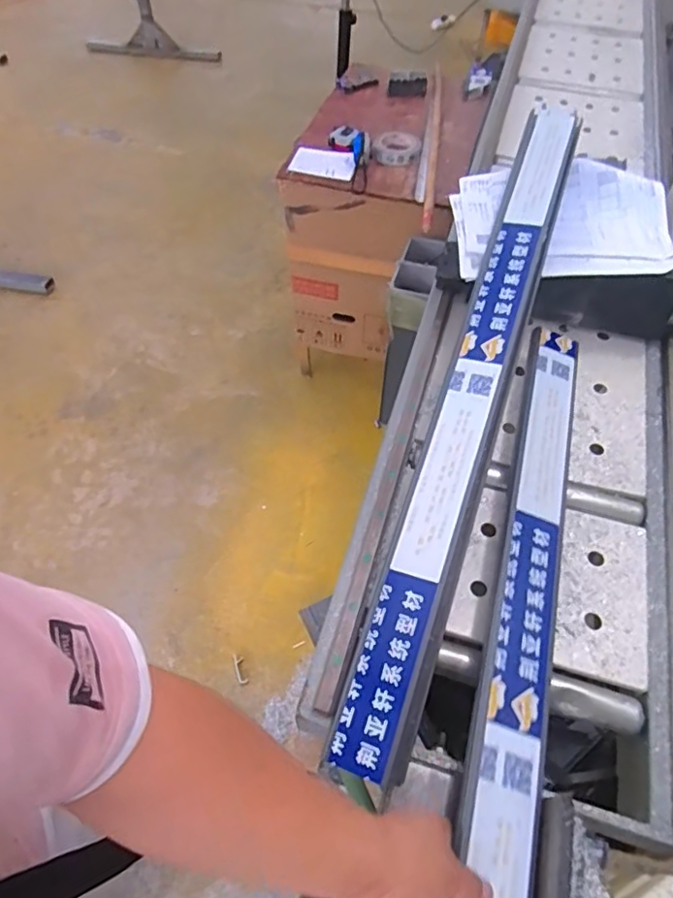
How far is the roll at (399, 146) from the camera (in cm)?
138.4
